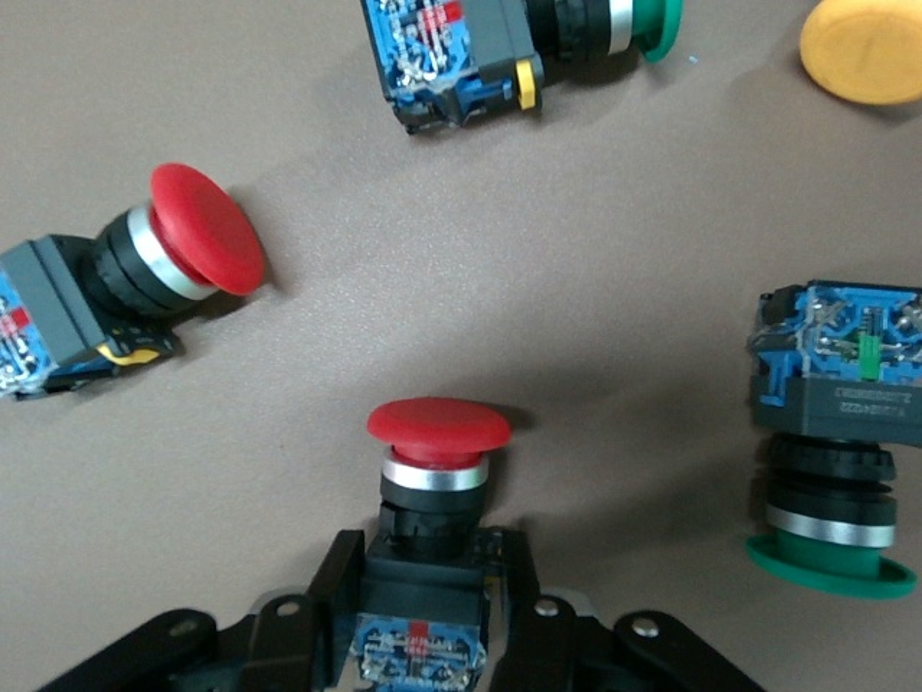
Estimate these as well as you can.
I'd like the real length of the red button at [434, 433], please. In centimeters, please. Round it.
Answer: 4 cm
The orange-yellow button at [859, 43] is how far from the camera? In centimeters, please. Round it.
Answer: 14 cm
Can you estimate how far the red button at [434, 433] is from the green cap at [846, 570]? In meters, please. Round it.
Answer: 0.11 m
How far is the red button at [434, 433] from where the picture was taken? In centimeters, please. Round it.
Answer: 14 cm
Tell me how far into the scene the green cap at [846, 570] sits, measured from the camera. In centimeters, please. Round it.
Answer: 14 cm
